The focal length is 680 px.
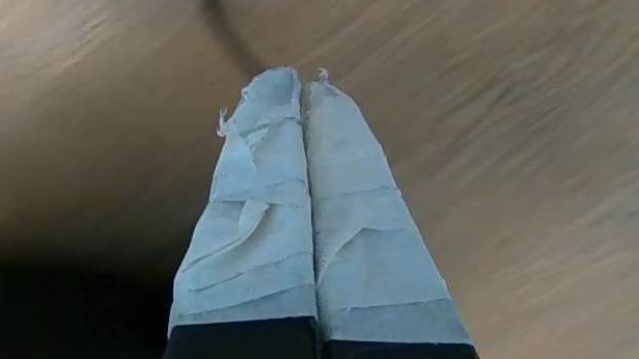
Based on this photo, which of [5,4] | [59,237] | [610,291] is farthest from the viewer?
[610,291]

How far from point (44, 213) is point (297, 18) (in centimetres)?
33.3

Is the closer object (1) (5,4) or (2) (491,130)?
(1) (5,4)

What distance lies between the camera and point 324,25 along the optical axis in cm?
59.0

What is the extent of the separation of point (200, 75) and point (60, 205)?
0.702 feet

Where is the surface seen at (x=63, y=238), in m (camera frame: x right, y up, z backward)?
(-0.276, -0.064, -0.706)

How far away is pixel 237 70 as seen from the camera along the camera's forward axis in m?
0.603

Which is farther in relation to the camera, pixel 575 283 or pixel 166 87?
pixel 575 283

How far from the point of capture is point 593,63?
0.682 metres

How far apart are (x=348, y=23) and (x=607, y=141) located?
0.341 metres

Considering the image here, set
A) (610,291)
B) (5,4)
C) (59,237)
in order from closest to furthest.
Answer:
(5,4)
(59,237)
(610,291)

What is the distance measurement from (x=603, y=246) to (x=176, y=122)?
569 millimetres

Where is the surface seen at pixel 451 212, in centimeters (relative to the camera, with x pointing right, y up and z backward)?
(14.7, -3.6, -80.4)

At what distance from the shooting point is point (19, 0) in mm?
511

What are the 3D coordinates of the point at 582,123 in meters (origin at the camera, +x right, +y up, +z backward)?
(0.269, 0.059, -0.739)

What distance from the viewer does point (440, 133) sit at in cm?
71.1

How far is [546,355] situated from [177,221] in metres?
0.635

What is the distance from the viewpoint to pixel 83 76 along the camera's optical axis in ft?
1.887

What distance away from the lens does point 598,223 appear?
0.866 m

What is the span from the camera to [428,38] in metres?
0.622

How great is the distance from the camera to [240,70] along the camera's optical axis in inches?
23.77

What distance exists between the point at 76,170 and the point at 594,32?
512 millimetres

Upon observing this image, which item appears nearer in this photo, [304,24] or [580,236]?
[304,24]
